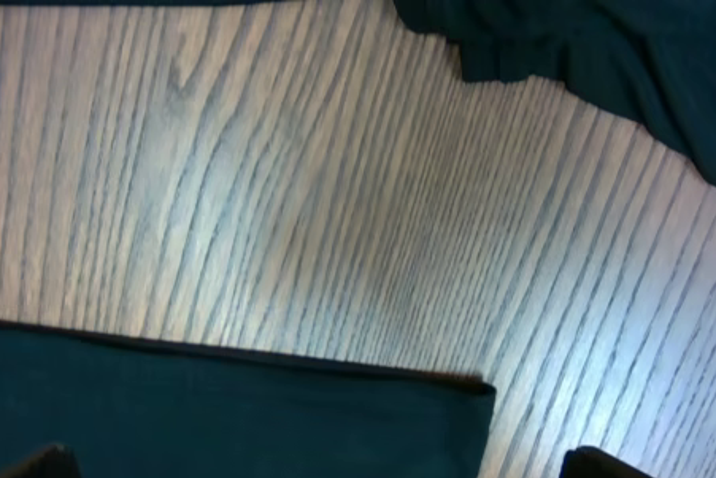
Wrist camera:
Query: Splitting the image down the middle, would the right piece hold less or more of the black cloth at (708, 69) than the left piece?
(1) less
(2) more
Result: 2
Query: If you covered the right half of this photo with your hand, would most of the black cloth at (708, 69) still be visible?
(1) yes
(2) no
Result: 2
